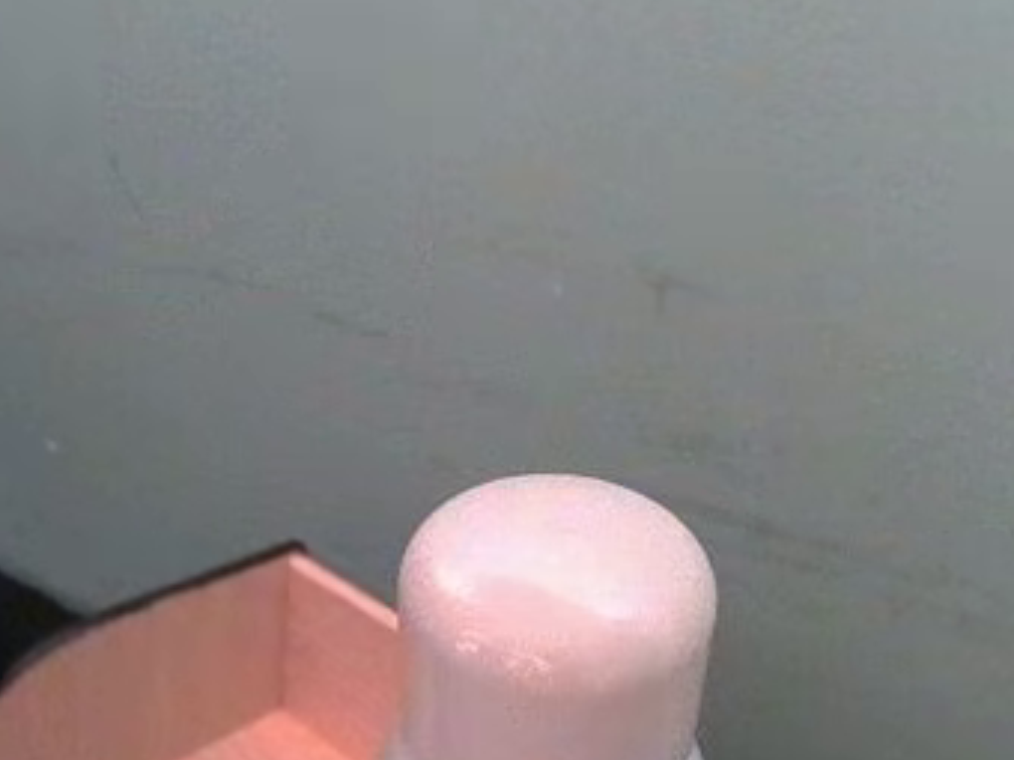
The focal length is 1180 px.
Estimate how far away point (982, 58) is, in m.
0.259
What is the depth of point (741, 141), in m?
0.296
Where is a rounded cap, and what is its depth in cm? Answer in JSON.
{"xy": [556, 594], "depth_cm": 11.5}
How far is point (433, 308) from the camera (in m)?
0.370
